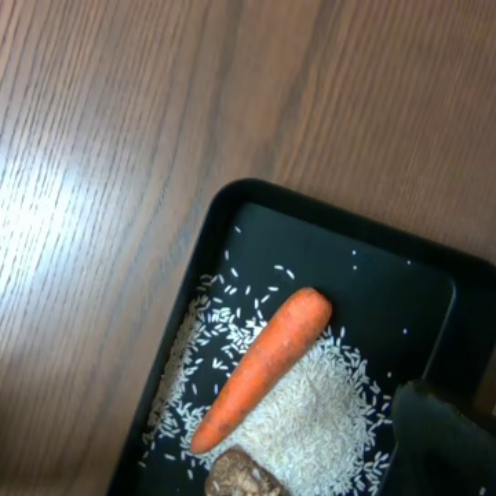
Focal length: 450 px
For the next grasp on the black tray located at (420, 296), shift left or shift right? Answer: right
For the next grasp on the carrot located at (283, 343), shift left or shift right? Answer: right
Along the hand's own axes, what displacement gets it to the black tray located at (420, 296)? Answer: right by 159 millimeters, down by 88 millimeters and forward by 183 millimeters
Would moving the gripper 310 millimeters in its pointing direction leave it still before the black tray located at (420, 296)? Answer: no
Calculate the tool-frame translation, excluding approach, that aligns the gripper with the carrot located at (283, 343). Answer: right by 63 millimeters and down by 105 millimeters
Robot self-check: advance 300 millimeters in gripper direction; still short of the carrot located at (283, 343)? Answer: no
